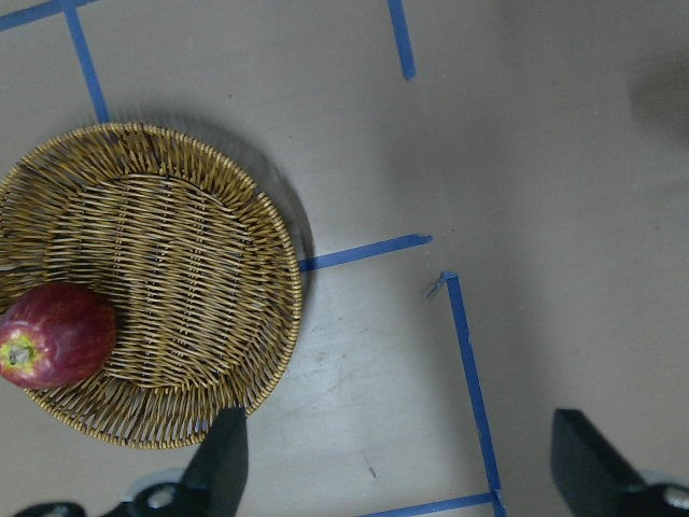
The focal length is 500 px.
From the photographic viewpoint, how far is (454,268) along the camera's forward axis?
0.398 metres

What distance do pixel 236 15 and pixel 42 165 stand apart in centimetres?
17.9

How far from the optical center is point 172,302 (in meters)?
0.406

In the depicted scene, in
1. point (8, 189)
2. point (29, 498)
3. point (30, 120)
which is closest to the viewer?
point (29, 498)

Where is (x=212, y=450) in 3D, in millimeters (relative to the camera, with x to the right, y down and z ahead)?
(-33, 45, 118)

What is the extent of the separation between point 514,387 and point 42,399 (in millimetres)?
380

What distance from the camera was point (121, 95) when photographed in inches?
15.14

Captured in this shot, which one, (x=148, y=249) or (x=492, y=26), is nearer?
(x=492, y=26)

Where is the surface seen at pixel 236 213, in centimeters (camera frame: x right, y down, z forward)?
(-9.0, -3.5, 38.8)

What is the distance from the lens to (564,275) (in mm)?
395

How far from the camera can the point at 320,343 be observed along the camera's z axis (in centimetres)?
41.5

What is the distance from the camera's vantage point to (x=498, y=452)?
426mm

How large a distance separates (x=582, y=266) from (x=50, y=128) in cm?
43.1

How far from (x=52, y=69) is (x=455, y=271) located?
0.349 m

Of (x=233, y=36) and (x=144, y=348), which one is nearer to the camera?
(x=233, y=36)

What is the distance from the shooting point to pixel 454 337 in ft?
1.341

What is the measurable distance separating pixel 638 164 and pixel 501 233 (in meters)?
0.112

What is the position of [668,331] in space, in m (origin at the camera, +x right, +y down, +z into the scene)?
(0.251, 0.058, 0.399)

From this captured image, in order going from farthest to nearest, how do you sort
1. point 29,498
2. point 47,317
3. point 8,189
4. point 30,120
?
point 30,120
point 8,189
point 47,317
point 29,498

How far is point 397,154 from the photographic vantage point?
0.383m

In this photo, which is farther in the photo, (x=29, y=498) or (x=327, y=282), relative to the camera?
(x=327, y=282)

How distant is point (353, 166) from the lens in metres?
0.387

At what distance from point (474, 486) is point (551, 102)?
320 millimetres
